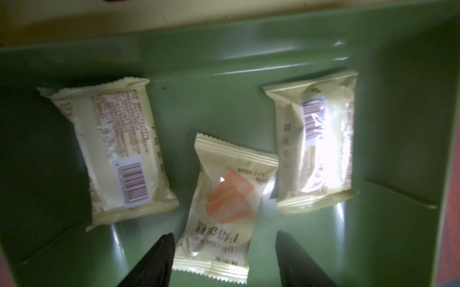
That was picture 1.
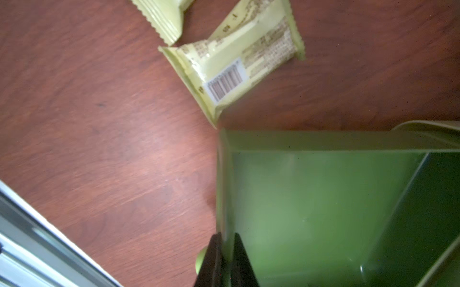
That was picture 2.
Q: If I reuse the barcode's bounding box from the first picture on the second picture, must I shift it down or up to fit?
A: up
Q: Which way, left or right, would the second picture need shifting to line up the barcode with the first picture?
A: left
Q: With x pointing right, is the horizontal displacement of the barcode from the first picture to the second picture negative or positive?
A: positive
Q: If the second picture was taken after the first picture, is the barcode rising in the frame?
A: yes
